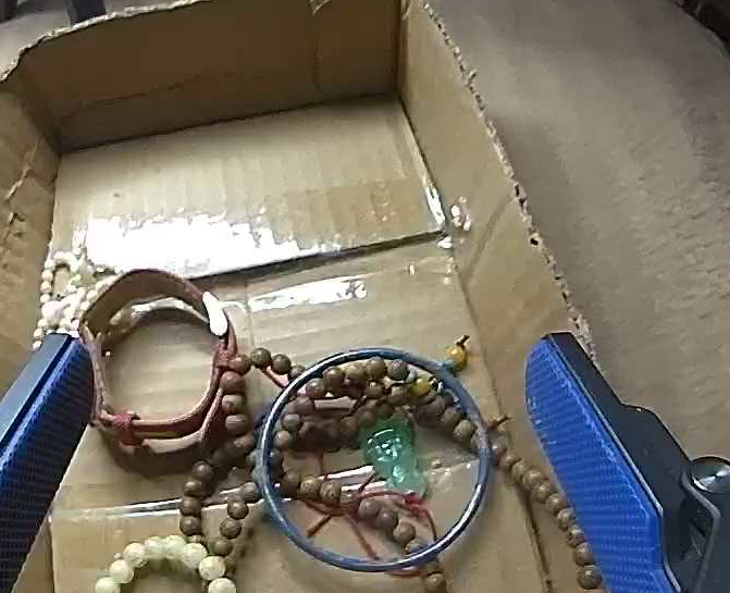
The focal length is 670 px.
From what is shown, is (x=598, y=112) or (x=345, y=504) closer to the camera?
(x=345, y=504)

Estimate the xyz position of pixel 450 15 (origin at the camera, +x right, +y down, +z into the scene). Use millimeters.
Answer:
(45, -138, 312)

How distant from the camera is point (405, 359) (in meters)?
0.214

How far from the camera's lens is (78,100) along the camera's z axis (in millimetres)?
252

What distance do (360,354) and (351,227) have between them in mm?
57

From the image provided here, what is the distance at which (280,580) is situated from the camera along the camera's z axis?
7.59 inches

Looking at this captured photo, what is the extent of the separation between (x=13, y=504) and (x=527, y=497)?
160 mm

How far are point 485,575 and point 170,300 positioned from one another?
0.145 meters

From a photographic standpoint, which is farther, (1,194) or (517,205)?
(1,194)

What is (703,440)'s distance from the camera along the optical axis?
0.216 meters

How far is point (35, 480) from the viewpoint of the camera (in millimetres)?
88

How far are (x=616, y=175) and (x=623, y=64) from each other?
2.85 inches

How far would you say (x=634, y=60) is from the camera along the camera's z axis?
0.988 ft

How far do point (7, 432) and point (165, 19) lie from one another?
19.5 centimetres

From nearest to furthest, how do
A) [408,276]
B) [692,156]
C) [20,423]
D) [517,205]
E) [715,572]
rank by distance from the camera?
[715,572] < [20,423] < [517,205] < [408,276] < [692,156]

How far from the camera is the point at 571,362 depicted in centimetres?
10.7

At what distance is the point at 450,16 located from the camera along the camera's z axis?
12.29 inches

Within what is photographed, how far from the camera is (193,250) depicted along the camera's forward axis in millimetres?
246

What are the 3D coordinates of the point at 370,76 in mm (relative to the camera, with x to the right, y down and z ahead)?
(3, -92, 272)

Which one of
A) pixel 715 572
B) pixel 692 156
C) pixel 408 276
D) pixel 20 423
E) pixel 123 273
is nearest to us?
pixel 715 572

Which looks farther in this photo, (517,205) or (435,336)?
(435,336)

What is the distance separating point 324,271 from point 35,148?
5.10 inches

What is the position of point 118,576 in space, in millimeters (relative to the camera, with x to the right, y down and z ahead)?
(-74, 91, 188)
